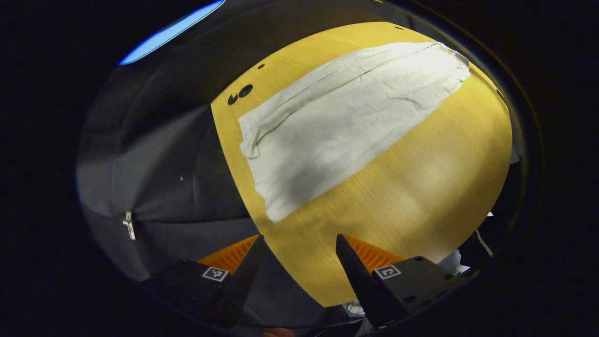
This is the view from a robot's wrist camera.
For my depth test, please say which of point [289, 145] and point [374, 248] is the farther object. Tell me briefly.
Point [289, 145], I'd say.
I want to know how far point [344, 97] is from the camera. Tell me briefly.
Approximately 21.8 cm.
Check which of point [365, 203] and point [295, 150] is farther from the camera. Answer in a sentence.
Point [295, 150] is farther.
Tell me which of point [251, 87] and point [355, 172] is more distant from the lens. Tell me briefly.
Point [251, 87], I'd say.
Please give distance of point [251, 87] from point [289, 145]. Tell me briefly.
Close to 28.2 cm.
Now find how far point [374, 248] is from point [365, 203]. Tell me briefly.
Just about 9.4 cm.
